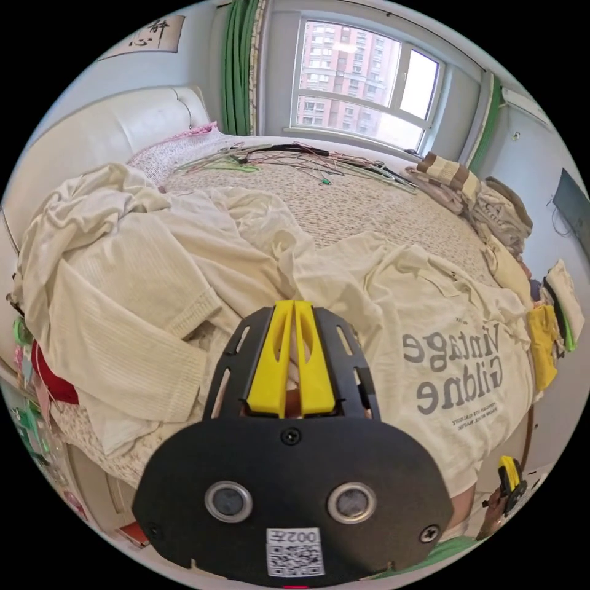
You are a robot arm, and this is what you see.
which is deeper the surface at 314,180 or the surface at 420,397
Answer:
The surface at 314,180
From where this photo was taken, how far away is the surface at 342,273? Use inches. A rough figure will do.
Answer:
10 inches
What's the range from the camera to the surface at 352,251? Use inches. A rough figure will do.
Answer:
14 inches
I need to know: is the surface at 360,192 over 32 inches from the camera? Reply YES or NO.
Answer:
NO
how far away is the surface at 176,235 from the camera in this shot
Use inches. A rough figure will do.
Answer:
7 inches
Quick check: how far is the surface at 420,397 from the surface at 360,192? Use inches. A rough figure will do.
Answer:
27 inches
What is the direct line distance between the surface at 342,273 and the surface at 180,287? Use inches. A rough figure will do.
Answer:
9 inches
